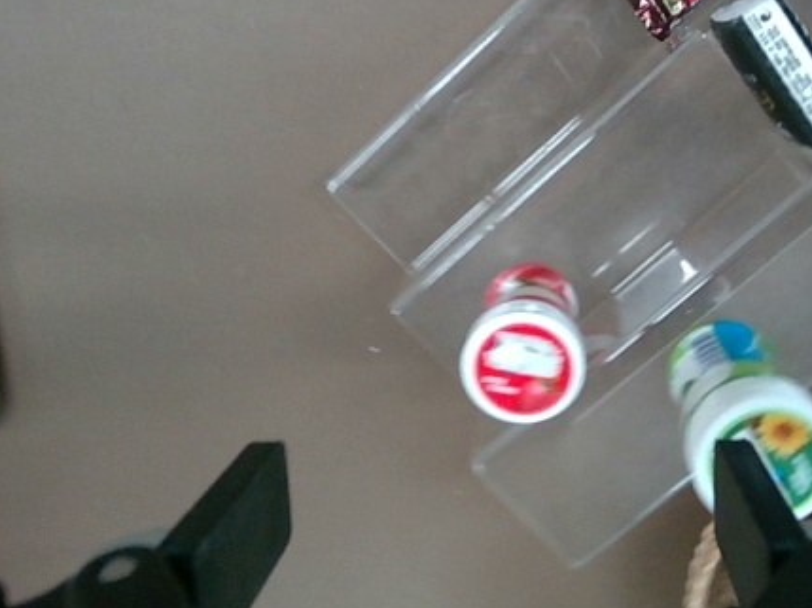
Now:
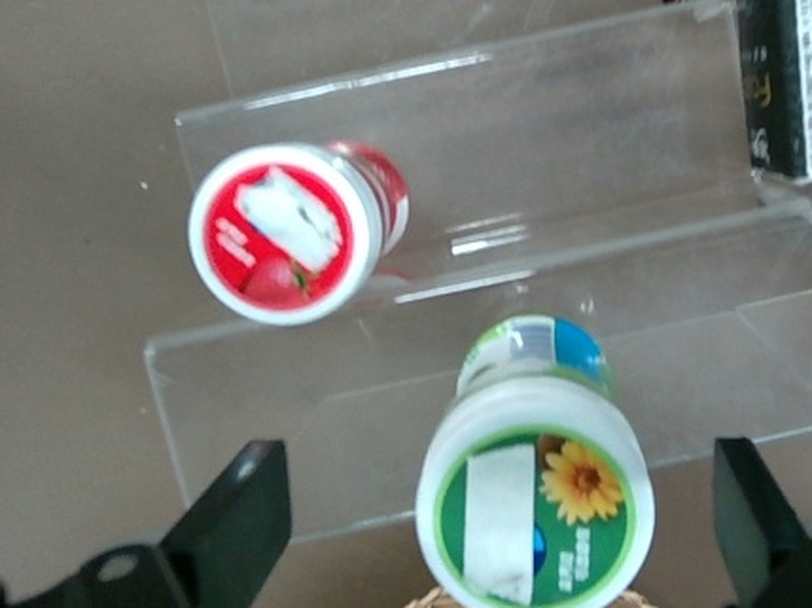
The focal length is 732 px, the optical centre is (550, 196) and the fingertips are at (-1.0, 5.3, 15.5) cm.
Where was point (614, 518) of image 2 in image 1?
[810, 442]
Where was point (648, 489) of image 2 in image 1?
out of view
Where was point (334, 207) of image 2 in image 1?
[544, 335]
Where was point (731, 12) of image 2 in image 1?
[714, 38]
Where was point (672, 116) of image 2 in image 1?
[712, 129]
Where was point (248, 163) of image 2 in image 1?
[482, 337]
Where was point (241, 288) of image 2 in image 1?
[517, 408]
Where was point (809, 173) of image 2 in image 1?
out of view
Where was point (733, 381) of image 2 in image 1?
out of view
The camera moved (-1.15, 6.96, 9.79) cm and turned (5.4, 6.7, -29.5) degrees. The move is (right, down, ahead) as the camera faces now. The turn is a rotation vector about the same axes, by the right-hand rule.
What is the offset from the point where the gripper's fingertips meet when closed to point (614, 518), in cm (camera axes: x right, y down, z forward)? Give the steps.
In image 1: (810, 442)
Lens distortion: small
With the camera's turn undone = (810, 442) rotated by (-5.4, -6.7, 29.5) degrees = (557, 590)
Disparity in y = 590 - 518 = 72 px
Pixels from centre = 590 - 196 = 394 px
Depth = (focal length · move down - pixels from centre · move ahead) / disparity = (732 · 6.96 - 394 · 9.79) / 72 = (5094.72 - 3857.26) / 72 = 1237.46 / 72 = 17.2 cm
Right of the camera = (x - centre x) · depth / focal length = (614 - 550) · 17.2 / 732 = 1.5 cm
Down from the camera = (y - centre y) · depth / focal length = (518 - 196) · 17.2 / 732 = 7.6 cm
From the fingertips = (right, down, depth) - fingertips = (1.5, 7.6, 17.2) - (-1.0, 5.3, 15.5) = (2.5, 2.3, 1.7) cm
Would closing now pinch that exact spot? no
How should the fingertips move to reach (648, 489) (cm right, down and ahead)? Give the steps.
In image 1: out of view, so can't triangulate
Depth ≈ 16.4 cm
Right of the camera = (x - centre x) · depth / focal length = (648 - 550) · 16.4 / 732 = 2.2 cm
Down from the camera = (y - centre y) · depth / focal length = (489 - 196) · 16.4 / 732 = 6.6 cm
From the fingertips = (right, down, depth) - fingertips = (2.2, 6.6, 16.4) - (-1.0, 5.3, 15.5) = (3.2, 1.3, 0.9) cm
Would closing now pinch that exact spot? maybe
